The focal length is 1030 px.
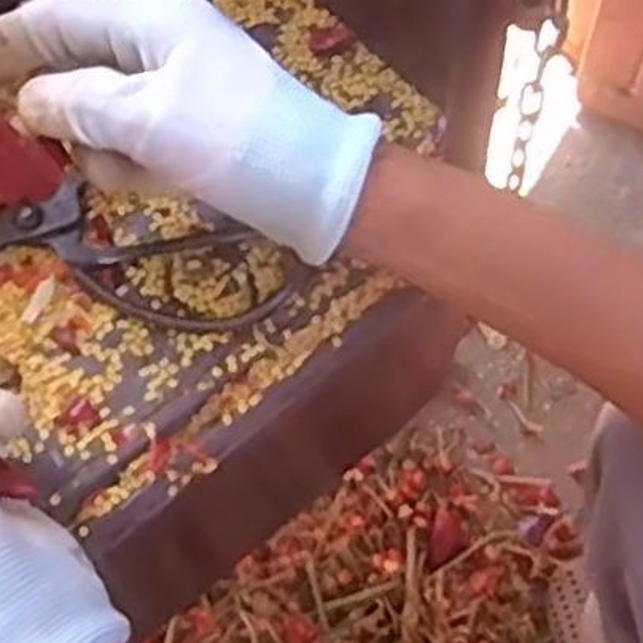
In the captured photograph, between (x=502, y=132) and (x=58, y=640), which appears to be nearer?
(x=58, y=640)

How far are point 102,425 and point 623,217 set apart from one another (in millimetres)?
665

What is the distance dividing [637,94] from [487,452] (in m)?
0.348

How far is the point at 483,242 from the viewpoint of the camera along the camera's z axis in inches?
14.16

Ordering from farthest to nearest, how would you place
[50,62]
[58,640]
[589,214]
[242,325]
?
[589,214]
[242,325]
[50,62]
[58,640]

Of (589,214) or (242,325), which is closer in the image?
(242,325)

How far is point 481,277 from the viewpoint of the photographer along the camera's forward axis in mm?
364

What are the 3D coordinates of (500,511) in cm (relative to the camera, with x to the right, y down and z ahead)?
(14.2, 15.0, 82.8)

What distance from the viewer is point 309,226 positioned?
344 millimetres

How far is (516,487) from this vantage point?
83.6 cm

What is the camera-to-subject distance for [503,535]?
82.1 cm

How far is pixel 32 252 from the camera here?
0.425m

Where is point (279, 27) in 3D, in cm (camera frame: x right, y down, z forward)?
(-1.9, -13.4, 46.5)

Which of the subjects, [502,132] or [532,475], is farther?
[502,132]

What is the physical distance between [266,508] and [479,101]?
1.652ft

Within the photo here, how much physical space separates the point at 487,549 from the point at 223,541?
0.207 metres

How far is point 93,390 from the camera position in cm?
40.2

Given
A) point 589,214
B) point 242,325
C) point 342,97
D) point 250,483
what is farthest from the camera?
point 589,214

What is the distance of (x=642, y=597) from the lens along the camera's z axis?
45.3 cm

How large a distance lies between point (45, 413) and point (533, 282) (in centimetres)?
19.0

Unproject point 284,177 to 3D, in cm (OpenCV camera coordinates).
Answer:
(-1.2, -4.7, 33.5)

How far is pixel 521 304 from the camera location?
0.367 m

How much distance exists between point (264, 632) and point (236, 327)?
0.404 m
